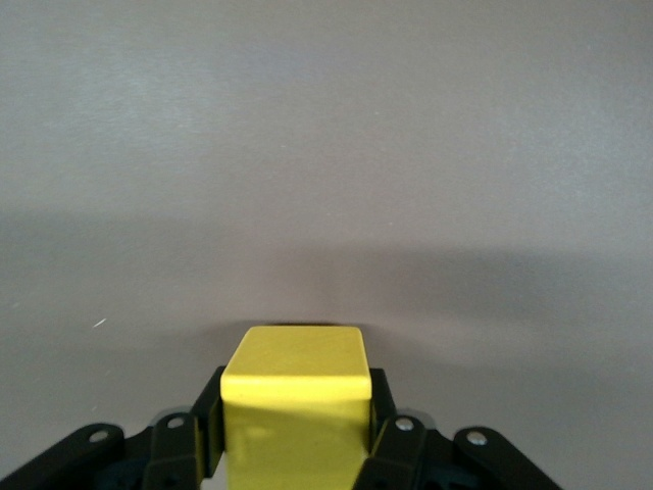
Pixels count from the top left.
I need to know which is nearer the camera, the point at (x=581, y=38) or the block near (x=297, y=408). The block near (x=297, y=408)
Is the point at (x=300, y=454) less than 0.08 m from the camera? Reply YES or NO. NO
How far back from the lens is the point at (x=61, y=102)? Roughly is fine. 0.17 m
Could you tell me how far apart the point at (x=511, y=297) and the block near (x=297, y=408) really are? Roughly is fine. 0.12 m
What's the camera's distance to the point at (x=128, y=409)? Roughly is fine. 0.19 m
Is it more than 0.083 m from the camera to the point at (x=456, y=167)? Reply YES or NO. YES
